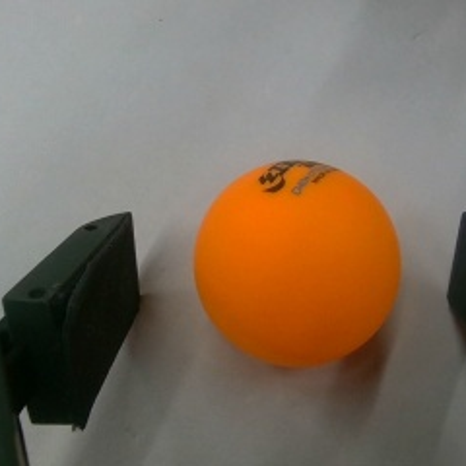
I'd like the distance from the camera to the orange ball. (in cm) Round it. 7
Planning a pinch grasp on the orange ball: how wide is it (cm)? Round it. 4
